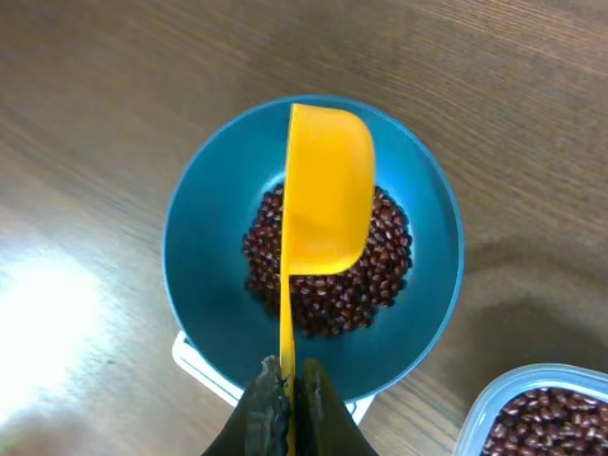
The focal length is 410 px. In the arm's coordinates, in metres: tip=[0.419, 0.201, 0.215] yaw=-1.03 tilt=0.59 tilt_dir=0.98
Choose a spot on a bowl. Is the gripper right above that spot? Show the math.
Bowl: pixel (367, 356)
Going straight down, the gripper lands at: (376, 308)
Error right in the picture ≈ -0.003 m
Error up in the picture ≈ -0.025 m
Picture right, in the arm's axes = (cos(yaw), sin(yaw)) = (cos(-1.03), sin(-1.03)) = (0.515, -0.857)
Picture up, in the arm's axes = (-sin(yaw), cos(yaw)) = (0.857, 0.515)
Move = error right × picture right + error up × picture up = -0.003 × (0.515, -0.857) + (-0.025) × (0.857, 0.515) = (-0.023, -0.010) m
New position = tip + move = (0.419, 0.201) + (-0.023, -0.010) = (0.396, 0.191) m
Length of the move = √((-0.023)² + (-0.010)²) = 0.025 m
Lined up (within 0.02 m)? 0.025 ≥ 0.02, so no
